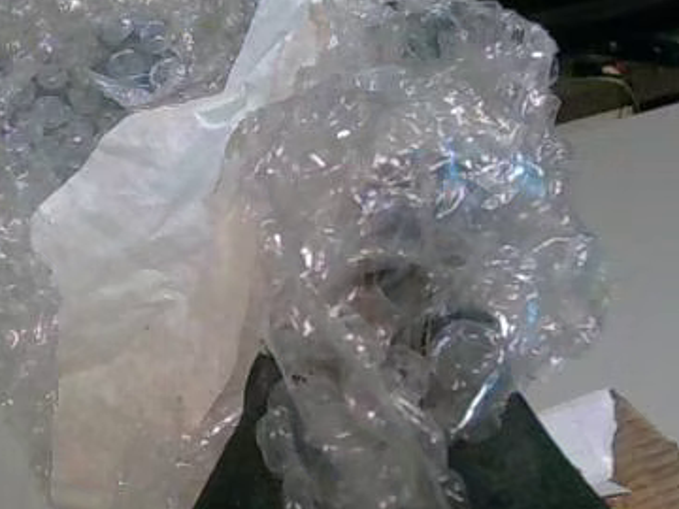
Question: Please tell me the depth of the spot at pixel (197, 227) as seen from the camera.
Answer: That's 12.4 cm.

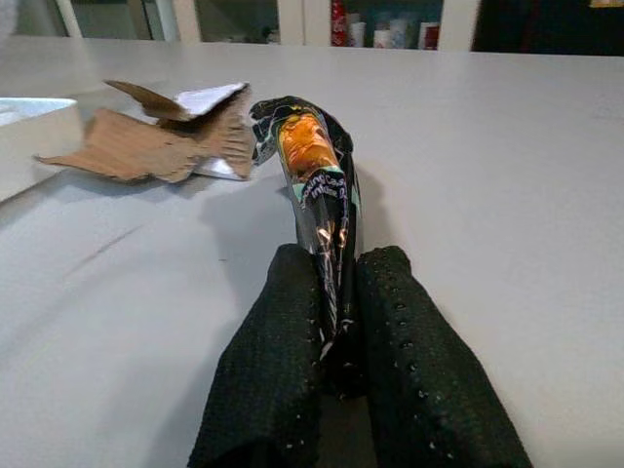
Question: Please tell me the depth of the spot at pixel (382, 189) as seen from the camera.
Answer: That's 20.8 cm.

